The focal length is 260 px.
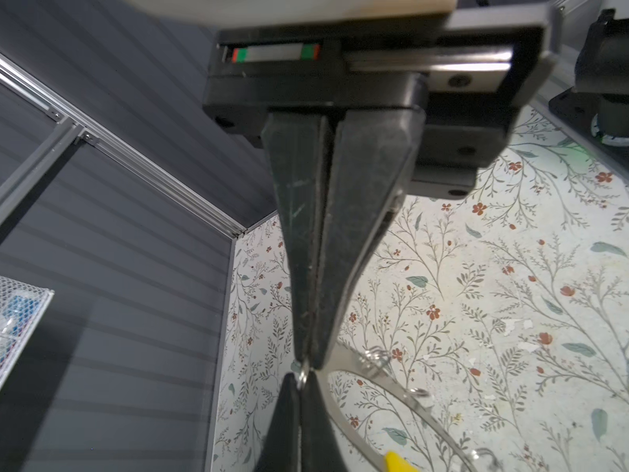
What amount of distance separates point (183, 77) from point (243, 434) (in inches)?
25.73

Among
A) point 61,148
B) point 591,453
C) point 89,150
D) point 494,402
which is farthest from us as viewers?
point 89,150

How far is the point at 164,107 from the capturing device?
562 millimetres

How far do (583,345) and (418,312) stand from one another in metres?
0.16

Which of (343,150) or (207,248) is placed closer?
(343,150)

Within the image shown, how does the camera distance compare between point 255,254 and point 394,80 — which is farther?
point 255,254

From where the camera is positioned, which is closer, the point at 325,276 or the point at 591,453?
the point at 325,276

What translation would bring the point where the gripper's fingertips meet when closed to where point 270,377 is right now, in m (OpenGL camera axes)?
(-0.077, -0.197, -0.400)

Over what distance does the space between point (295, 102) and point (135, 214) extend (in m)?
0.67

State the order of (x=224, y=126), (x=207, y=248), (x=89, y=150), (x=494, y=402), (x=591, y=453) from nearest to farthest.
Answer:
(x=224, y=126) → (x=591, y=453) → (x=494, y=402) → (x=89, y=150) → (x=207, y=248)

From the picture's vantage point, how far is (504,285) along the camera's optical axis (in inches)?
13.93

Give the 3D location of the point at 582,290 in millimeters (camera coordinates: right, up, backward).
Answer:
(293, -56, -310)

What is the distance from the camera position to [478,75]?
74 millimetres

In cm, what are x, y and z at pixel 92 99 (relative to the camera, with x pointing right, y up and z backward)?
(-47.5, 27.1, -53.4)

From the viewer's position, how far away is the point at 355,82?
0.246 ft

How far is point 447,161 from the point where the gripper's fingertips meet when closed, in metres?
0.10

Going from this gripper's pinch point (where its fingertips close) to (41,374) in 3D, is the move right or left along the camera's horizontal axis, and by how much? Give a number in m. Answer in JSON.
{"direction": "left", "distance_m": 0.401}

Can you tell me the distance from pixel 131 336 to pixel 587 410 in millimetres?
652

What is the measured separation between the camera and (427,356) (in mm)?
364

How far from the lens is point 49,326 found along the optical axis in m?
0.39

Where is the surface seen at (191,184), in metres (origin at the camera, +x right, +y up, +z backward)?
(-0.347, 0.134, -0.723)

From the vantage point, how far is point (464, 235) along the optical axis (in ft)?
1.35

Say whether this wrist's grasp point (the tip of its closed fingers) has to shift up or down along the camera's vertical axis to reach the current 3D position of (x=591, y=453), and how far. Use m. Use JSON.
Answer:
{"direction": "down", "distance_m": 0.133}

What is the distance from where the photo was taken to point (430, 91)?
8.3 centimetres

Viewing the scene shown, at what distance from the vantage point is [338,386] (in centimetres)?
41.3

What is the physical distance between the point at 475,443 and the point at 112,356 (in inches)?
21.98

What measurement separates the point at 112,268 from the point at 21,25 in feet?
1.41
